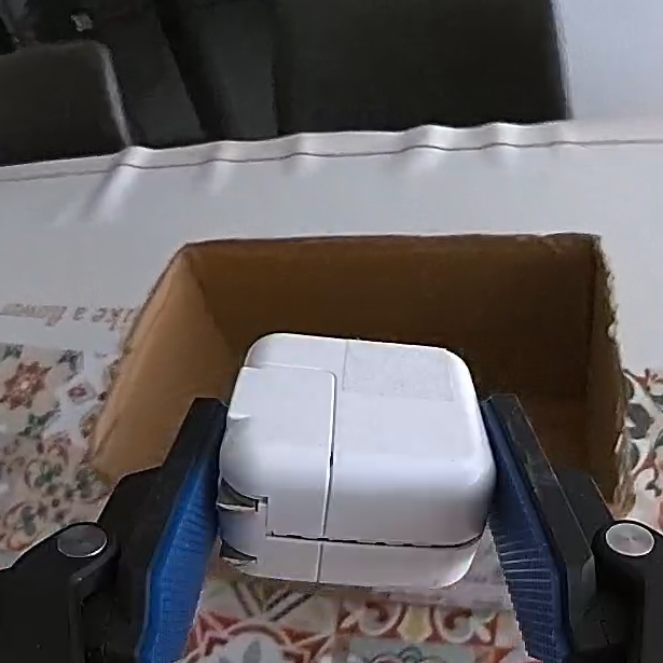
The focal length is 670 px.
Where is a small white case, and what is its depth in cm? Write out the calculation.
Pixel: (357, 458)
Edge pixels: (221, 451), (494, 475)
Span in pixels = sqrt((494 - 221)^2 + (475 - 451)^2) = 274 px
True span ≈ 4.2 cm
Depth = focal length * true span / span in pixels = 670 * 4.2 / 274 = 10.3 cm
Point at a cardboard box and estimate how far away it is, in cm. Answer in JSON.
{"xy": [525, 308], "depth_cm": 33.9}
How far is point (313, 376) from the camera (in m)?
0.113
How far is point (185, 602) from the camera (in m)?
0.078
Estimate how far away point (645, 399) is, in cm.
40.6
